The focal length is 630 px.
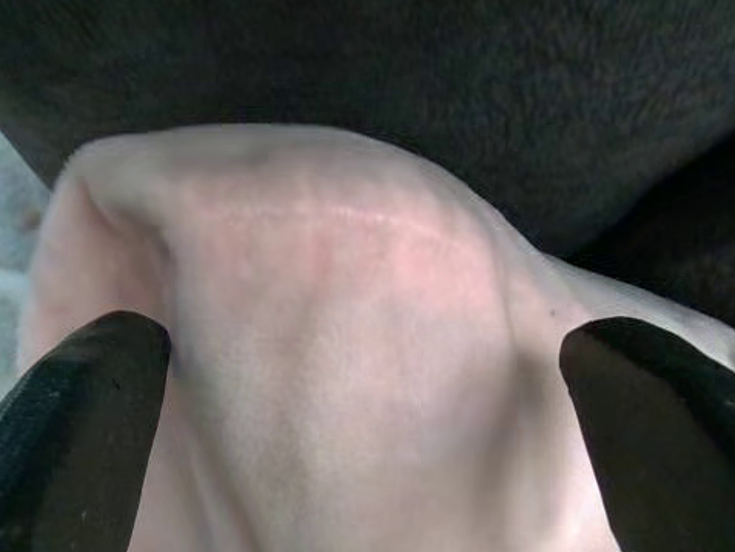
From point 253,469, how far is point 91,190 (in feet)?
0.156

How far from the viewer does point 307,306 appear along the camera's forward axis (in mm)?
86

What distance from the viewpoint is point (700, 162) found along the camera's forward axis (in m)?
0.183

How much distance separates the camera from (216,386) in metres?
0.086

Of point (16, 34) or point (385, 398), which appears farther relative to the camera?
point (16, 34)

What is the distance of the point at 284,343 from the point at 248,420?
0.48 inches

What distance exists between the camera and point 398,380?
3.56 inches

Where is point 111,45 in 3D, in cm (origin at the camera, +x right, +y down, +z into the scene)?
(-5.7, -5.1, 13.6)

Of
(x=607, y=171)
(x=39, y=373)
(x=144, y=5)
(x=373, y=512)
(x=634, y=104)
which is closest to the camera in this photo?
(x=39, y=373)

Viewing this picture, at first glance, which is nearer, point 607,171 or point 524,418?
point 524,418

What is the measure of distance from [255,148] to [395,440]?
0.048 m

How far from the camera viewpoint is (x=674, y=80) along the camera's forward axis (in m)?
0.143

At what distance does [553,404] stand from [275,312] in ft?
0.175

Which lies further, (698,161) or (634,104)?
(698,161)

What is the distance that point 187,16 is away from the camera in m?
0.128

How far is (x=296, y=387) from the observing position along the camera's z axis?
0.281 ft

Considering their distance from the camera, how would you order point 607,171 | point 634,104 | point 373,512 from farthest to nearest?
1. point 607,171
2. point 634,104
3. point 373,512

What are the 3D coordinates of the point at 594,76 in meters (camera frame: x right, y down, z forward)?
(0.049, -0.044, 0.141)

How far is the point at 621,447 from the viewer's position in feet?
0.286

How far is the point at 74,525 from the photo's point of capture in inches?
2.47

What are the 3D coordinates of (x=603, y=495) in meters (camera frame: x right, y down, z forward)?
(0.035, 0.032, 0.092)

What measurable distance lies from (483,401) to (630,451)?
0.023 m

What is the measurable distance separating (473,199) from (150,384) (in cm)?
6.1
